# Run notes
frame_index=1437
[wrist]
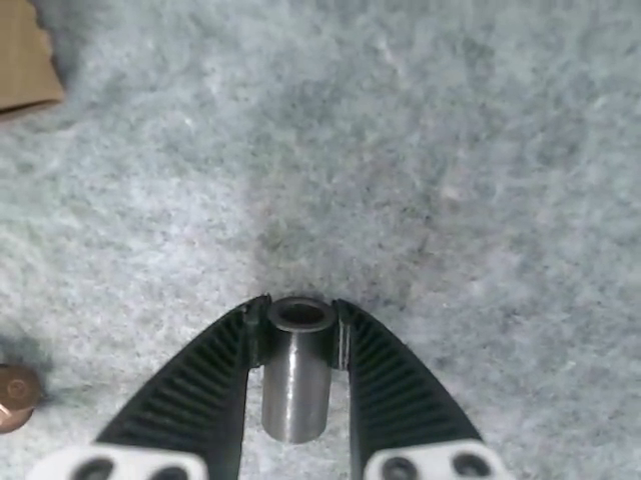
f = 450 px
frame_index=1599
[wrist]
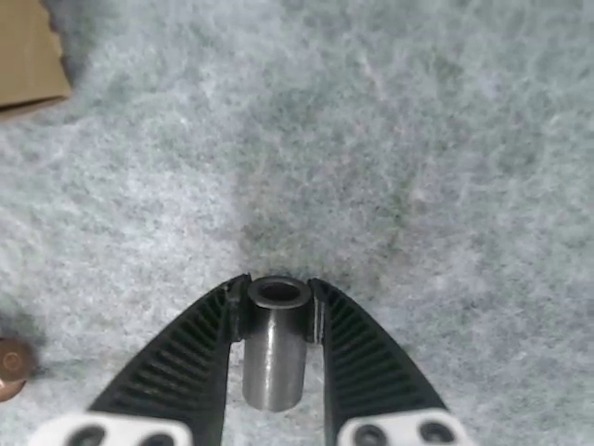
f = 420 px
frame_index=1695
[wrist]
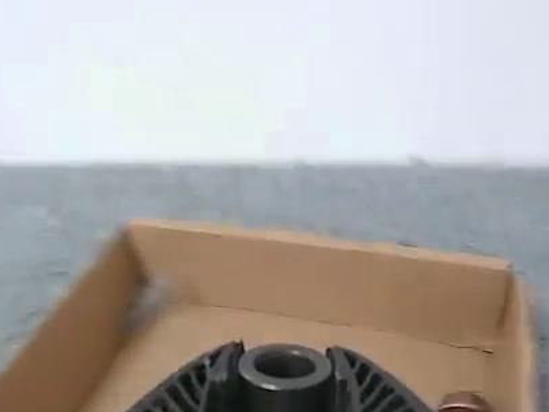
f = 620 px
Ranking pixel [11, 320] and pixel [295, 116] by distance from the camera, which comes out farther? Pixel [295, 116].
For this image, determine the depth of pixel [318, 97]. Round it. 50 cm.
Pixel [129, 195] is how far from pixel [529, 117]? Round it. 33 cm.
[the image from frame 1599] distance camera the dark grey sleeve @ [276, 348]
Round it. 11 cm.
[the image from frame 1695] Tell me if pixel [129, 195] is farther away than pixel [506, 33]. Yep.
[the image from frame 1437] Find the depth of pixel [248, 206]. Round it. 12 cm.
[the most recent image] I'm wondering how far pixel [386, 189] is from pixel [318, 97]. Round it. 9 cm.
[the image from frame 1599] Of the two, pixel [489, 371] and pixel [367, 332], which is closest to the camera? Pixel [367, 332].
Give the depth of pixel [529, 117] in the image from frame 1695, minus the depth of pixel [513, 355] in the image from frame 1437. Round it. 34 cm.
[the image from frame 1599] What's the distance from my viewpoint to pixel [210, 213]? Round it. 12 cm.
